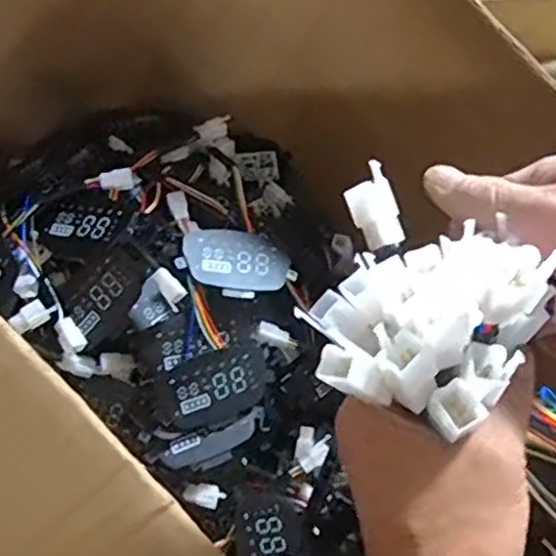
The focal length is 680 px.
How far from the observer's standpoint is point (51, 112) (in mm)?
784

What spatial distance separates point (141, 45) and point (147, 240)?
0.279 metres

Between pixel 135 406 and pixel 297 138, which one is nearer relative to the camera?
pixel 135 406

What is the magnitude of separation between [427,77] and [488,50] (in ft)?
0.252

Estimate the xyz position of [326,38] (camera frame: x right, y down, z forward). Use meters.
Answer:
(0.049, -0.242, 0.681)

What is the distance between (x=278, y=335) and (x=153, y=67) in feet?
1.181

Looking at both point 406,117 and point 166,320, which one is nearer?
point 166,320

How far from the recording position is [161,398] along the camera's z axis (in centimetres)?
62.3

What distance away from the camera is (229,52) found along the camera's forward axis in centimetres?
74.3

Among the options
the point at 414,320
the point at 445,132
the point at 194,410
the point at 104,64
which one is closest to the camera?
the point at 414,320

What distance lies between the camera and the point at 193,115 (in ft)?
2.666

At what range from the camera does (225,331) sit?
2.084ft

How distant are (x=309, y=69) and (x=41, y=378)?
53.1 centimetres

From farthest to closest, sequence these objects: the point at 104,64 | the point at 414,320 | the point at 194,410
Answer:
1. the point at 104,64
2. the point at 194,410
3. the point at 414,320

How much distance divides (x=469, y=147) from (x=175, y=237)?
0.300 m

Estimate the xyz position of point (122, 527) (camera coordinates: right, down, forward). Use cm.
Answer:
(-6.7, 10.8, 29.2)

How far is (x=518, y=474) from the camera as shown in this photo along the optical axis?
0.264 metres

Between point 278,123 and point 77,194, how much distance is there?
26.1 centimetres

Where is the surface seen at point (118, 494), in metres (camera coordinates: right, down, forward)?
(-0.068, 0.092, 0.285)

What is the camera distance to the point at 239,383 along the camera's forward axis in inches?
24.66

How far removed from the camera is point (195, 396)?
614mm

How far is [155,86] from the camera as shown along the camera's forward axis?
31.60 inches
